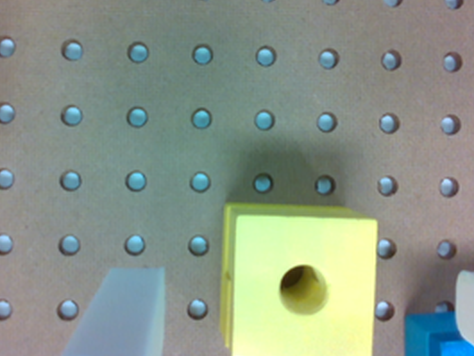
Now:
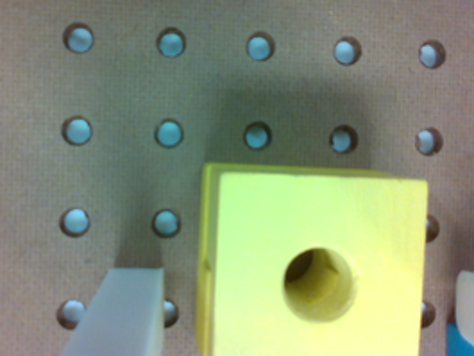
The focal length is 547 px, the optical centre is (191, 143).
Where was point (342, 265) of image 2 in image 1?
[320, 276]
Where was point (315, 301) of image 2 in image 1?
[303, 301]
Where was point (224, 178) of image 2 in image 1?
[238, 218]
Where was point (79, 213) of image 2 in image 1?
[137, 238]
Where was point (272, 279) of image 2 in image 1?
[272, 286]
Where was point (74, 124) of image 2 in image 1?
[133, 176]
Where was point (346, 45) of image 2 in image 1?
[326, 117]
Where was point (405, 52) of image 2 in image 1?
[369, 122]
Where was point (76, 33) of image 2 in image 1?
[134, 112]
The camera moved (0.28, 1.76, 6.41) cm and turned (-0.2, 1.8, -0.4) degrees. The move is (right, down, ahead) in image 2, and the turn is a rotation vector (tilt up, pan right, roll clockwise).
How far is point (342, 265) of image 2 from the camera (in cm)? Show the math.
Match in image 1: (320, 276)
Lens distortion: small
Without the rotation = (320, 276) rotated by (0.2, -1.8, 0.4) degrees = (301, 274)
Parallax in x = 301 - 342 = -41 px
Pixels from centre = 301 - 191 = 110 px
Depth = (focal length · move right - pixels from centre · move ahead) / parallax = (547 · 0.28 - 110 · 6.41) / (-41) = (153.16 - 705.1) / (-41) = -551.94 / (-41) = 13.5 cm
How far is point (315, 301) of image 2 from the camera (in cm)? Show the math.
Match in image 1: (303, 301)
Lens distortion: small
Without the rotation = (303, 301) rotated by (0.2, -1.8, 0.4) degrees = (284, 299)
Parallax in x = 284 - 315 = -31 px
Pixels from centre = 284 - 191 = 93 px
Depth = (focal length · move right - pixels from centre · move ahead) / parallax = (547 · 0.28 - 93 · 6.41) / (-31) = (153.16 - 596.13) / (-31) = -442.97 / (-31) = 14.3 cm
